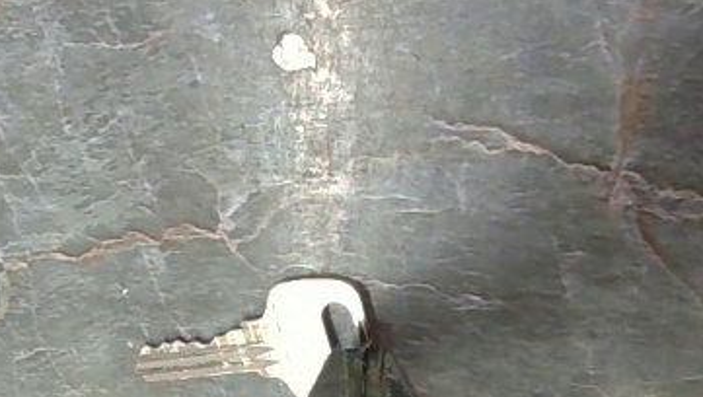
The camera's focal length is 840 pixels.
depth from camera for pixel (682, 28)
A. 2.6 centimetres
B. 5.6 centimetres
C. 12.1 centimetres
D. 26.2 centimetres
C
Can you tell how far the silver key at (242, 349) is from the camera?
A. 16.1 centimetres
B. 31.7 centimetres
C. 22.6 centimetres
A
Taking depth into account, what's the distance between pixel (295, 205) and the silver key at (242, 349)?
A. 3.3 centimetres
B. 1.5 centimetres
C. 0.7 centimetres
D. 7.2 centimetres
A
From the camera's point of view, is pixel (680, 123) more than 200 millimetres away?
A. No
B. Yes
A
